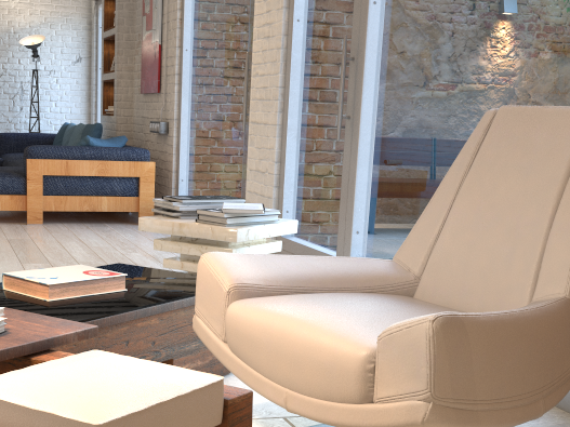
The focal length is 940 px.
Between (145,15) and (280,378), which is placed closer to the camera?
(280,378)

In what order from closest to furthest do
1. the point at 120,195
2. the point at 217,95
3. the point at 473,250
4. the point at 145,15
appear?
1. the point at 473,250
2. the point at 217,95
3. the point at 120,195
4. the point at 145,15

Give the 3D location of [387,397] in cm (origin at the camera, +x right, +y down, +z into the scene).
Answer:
(23, 41, 210)

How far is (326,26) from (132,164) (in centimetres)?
299

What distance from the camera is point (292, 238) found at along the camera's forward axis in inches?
226

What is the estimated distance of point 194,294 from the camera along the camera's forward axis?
3124 millimetres

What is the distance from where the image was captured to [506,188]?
2.81 meters

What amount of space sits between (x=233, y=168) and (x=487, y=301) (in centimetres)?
434

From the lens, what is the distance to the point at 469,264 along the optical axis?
111 inches

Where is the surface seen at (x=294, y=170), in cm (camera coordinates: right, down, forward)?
(5, -25, 578)

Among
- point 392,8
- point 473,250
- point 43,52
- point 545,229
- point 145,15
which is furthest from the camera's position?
point 43,52

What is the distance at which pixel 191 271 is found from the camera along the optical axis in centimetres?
393

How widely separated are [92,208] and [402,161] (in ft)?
13.1

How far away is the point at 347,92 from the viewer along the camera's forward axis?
16.2ft

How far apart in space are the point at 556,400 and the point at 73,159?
19.7 ft

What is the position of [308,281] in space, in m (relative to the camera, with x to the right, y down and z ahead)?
(0.07, 0.20, 2.81)

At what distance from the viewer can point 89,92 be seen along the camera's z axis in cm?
1236

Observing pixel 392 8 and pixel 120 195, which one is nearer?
pixel 392 8

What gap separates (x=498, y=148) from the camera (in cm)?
289

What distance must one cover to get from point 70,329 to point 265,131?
3.76 metres

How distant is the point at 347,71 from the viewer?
5099mm

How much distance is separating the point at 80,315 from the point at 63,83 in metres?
9.98

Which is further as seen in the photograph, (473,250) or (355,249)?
(355,249)
